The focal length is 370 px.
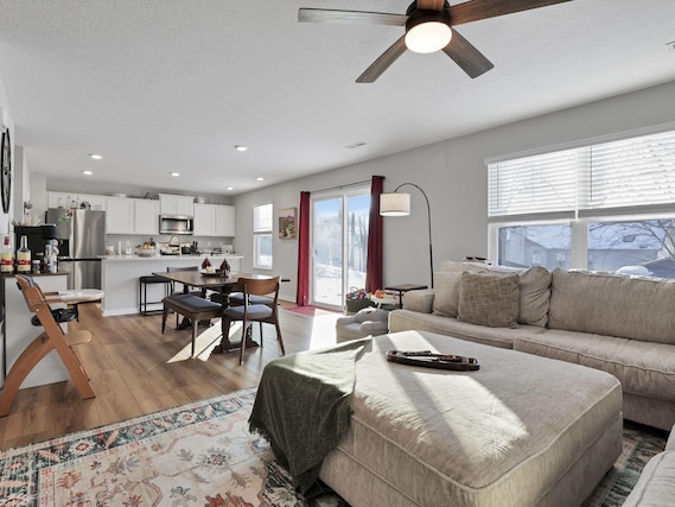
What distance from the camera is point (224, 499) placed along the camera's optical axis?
1.61 meters

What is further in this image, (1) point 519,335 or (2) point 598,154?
(2) point 598,154

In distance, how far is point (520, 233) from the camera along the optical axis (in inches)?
160

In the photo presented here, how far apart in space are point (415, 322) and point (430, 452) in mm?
2216

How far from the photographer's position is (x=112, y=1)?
2083mm

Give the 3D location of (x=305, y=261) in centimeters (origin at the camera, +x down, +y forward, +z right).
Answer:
(15, 692, -59)

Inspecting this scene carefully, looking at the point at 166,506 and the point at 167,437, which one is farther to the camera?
the point at 167,437

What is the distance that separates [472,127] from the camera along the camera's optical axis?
4166 millimetres

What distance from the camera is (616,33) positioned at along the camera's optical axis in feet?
7.65

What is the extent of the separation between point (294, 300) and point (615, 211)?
17.5ft

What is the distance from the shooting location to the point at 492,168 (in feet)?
13.8

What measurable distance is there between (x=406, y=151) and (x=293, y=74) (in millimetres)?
2559

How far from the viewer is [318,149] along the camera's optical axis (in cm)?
511

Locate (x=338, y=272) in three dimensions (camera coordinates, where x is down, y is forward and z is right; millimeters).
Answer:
(330, 6488, 24)

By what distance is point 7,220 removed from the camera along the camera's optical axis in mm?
3369

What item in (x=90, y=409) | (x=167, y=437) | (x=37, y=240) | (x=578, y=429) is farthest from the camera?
(x=37, y=240)

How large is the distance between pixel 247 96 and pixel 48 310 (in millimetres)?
2286

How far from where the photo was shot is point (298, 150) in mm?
5182

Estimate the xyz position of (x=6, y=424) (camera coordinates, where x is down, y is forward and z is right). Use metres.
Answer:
(1.03, 2.27, -1.99)

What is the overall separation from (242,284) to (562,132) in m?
3.42

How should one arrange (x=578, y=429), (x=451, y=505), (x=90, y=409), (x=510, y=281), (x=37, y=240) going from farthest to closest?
(x=37, y=240)
(x=510, y=281)
(x=90, y=409)
(x=578, y=429)
(x=451, y=505)

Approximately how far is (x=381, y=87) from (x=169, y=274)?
3.23m

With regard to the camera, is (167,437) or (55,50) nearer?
(167,437)
